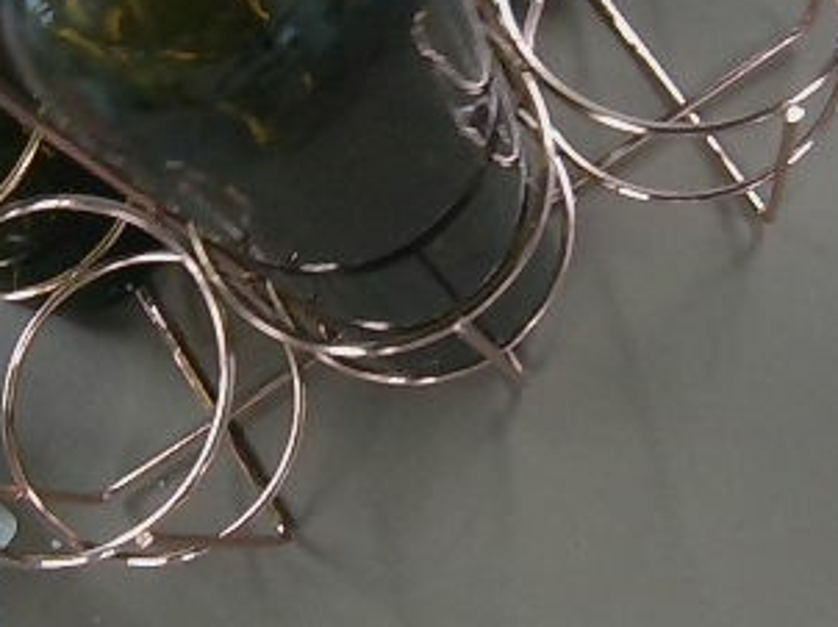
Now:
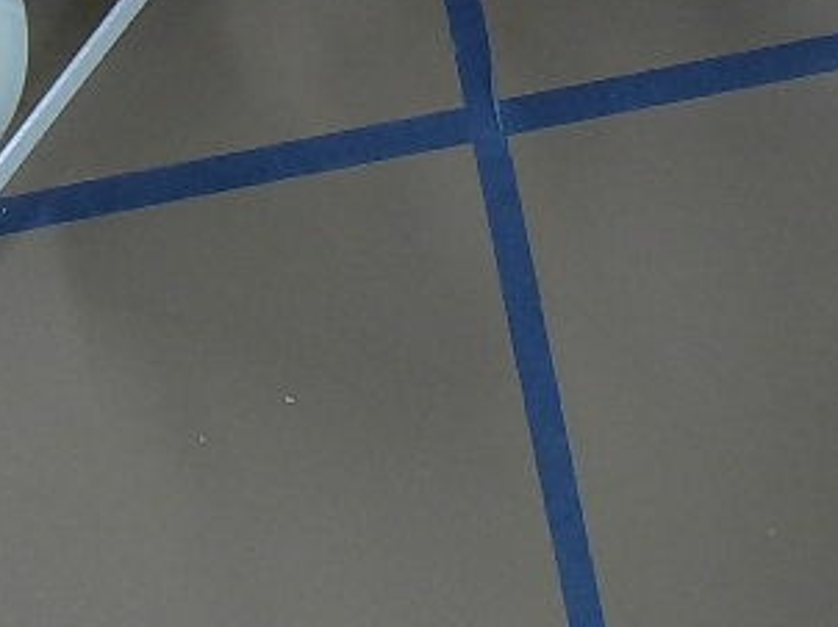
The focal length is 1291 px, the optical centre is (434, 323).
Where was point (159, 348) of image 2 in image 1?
out of view
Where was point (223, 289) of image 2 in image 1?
out of view
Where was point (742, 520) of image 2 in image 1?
out of view
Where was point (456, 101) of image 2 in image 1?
out of view
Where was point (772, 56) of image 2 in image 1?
out of view
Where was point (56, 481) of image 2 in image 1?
out of view
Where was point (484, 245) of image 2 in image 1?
out of view
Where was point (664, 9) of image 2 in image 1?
out of view
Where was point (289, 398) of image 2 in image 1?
out of view
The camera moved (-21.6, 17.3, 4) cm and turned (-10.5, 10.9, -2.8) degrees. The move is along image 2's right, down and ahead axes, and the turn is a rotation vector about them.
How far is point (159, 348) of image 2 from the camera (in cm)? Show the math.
In image 1: out of view, so can't triangulate
Estimated depth ≈ 34.7 cm
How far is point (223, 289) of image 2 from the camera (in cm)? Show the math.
In image 1: out of view, so can't triangulate
Estimated depth ≈ 34.7 cm
